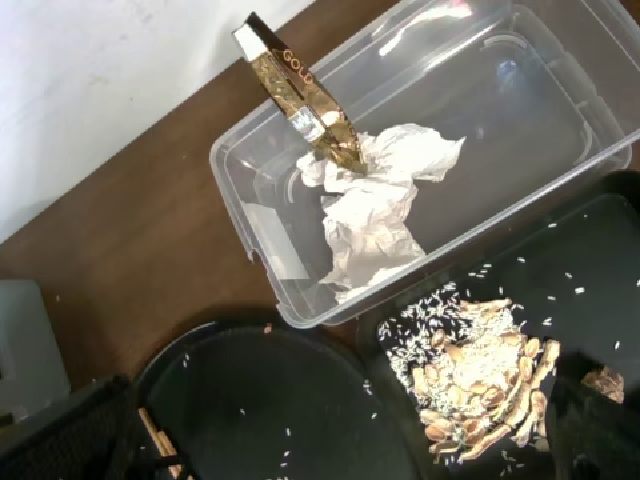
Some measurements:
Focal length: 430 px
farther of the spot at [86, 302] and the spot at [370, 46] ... The spot at [86, 302]
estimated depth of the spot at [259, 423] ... 0.45 metres
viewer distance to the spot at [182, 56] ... 0.48 metres
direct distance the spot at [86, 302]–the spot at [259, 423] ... 0.28 metres
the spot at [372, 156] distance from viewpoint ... 0.41 metres
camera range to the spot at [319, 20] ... 0.48 metres
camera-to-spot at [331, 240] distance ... 0.43 metres
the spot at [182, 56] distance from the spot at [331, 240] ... 0.26 metres
